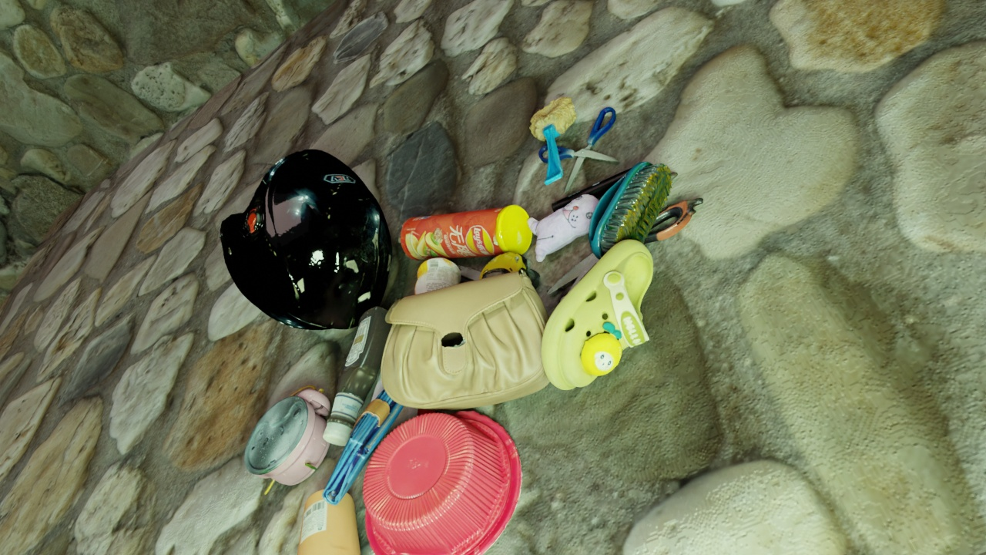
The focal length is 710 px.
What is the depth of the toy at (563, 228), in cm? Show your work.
Edges: (532, 228), (598, 200)
True span parallel to the image plane ≈ 9.6 cm
Apparent span = √((598 - 532)² + (228 - 200)²) = 72 px
Depth = focal length × true span / apparent span = 710 × 9.6 / 72 = 94.7 cm
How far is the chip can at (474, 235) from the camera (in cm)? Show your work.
Edges: (399, 236), (531, 229)
True span parallel to the image plane ≈ 19.4 cm
Apparent span = √((531 - 399)² + (236 - 229)²) = 132 px
Depth = focal length × true span / apparent span = 710 × 19.4 / 132 = 104.3 cm
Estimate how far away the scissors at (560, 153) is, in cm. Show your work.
Edges: (614, 109), (545, 184)
True span parallel to the image plane ≈ 15.2 cm
Apparent span = √((614 - 545)² + (184 - 109)²) = 102 px
Depth = focal length × true span / apparent span = 710 × 15.2 / 102 = 105.8 cm
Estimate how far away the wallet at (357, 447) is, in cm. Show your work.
Edges: (392, 398), (324, 499)
True span parallel to the image plane ≈ 14.4 cm
Apparent span = √((392 - 324)² + (499 - 398)²) = 122 px
Depth = focal length × true span / apparent span = 710 × 14.4 / 122 = 83.8 cm
